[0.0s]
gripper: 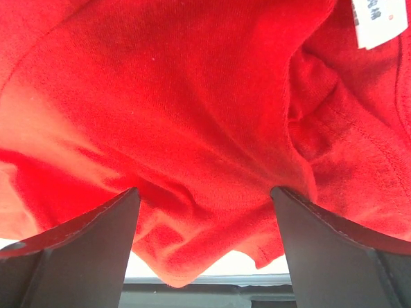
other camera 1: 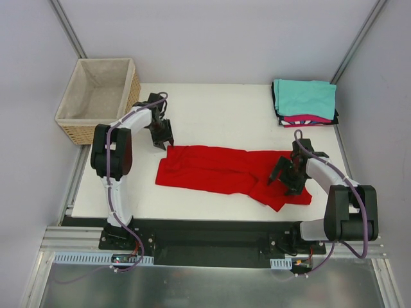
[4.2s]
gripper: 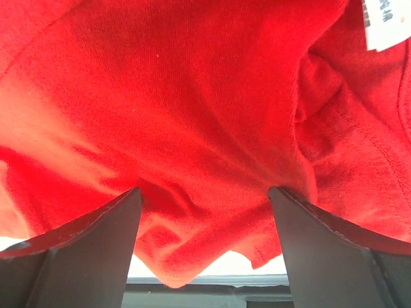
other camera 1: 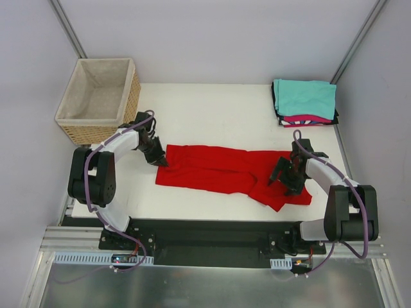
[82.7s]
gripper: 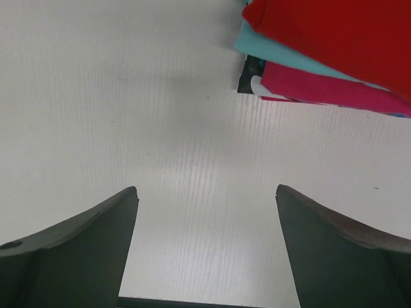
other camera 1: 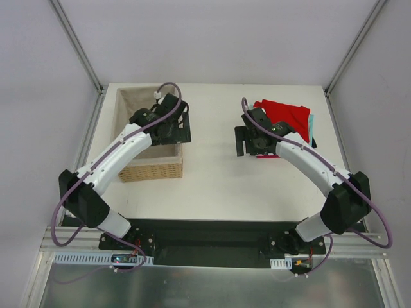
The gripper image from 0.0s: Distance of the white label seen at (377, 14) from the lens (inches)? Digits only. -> 2.5
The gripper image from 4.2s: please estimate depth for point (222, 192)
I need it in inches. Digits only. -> 5.4
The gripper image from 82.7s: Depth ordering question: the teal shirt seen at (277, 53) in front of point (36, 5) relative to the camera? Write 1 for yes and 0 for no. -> 1
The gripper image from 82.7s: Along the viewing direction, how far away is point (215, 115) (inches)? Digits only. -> 10.8
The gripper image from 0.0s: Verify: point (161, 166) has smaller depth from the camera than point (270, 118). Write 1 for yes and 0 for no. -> 0
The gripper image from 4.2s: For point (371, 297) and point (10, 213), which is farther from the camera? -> point (10, 213)
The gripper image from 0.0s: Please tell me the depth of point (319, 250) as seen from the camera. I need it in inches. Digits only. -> 3.5
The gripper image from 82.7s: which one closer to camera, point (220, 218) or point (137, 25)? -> point (137, 25)
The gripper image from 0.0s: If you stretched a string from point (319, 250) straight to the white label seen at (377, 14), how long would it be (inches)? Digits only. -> 2.8
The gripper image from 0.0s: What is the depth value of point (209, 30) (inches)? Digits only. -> 3.7
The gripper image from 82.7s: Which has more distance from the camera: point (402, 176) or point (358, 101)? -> point (402, 176)
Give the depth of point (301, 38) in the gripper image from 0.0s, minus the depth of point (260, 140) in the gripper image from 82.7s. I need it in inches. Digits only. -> -7.6
